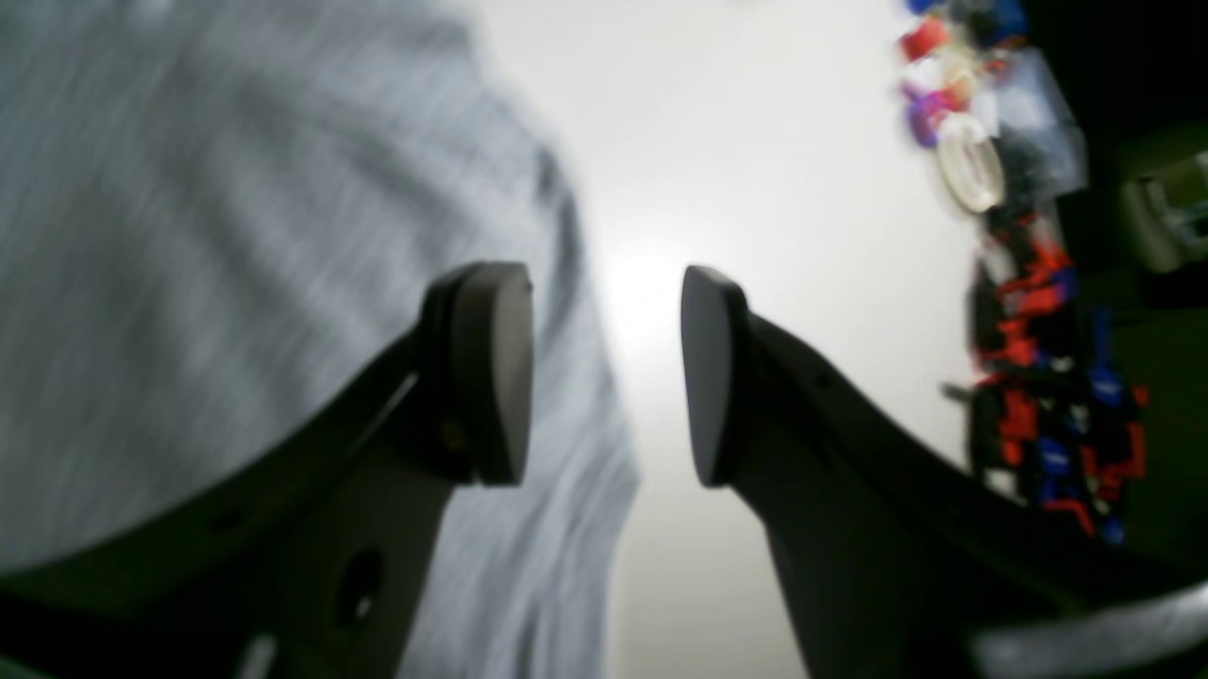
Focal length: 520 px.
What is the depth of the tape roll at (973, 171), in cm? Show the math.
Actual span ≈ 11.9 cm
Opposite edges: (946, 116), (989, 208)
Span in the image = √((989 − 946)² + (208 − 116)²) = 102 px
Depth = focal length × actual span ÷ span in the image = 520 × 11.9 ÷ 102 = 60.7 cm
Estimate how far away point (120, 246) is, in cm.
15.7
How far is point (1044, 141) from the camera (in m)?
0.680
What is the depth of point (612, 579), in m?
0.234
